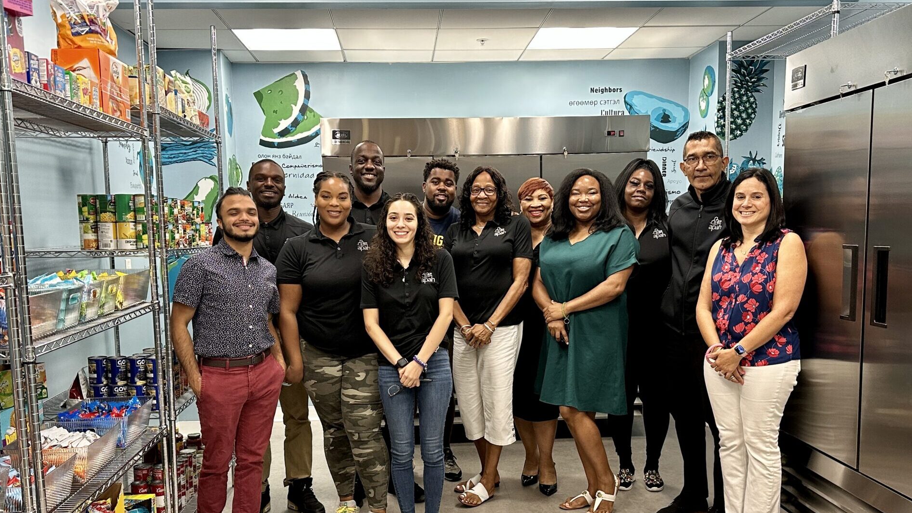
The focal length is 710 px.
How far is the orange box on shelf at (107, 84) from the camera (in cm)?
261.1
